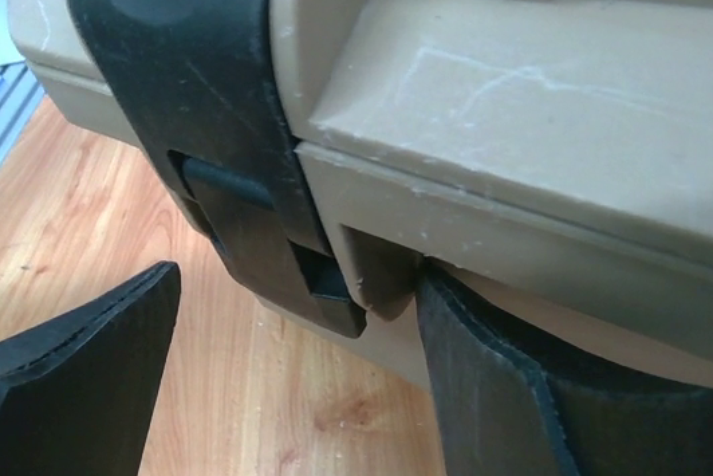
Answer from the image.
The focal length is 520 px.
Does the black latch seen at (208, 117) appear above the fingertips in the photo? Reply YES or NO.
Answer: YES
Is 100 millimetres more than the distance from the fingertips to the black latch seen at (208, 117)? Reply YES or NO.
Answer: YES
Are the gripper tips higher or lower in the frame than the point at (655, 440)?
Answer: higher
